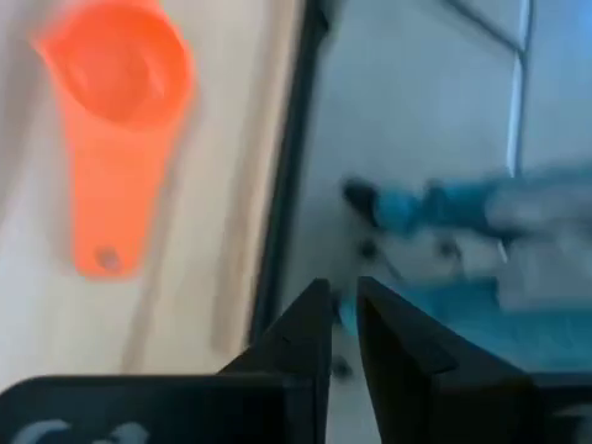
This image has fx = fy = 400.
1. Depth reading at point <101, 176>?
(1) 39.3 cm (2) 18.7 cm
2
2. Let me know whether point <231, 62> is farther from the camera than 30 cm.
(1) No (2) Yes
1
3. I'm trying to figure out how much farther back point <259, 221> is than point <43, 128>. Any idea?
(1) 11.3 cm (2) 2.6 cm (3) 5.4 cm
3
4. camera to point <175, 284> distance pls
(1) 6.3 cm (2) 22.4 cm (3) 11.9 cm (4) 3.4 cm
2
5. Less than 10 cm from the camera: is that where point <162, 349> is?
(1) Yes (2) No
2
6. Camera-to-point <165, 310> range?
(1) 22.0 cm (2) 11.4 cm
1
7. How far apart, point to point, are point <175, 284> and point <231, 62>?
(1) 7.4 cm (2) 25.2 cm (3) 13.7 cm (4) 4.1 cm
3
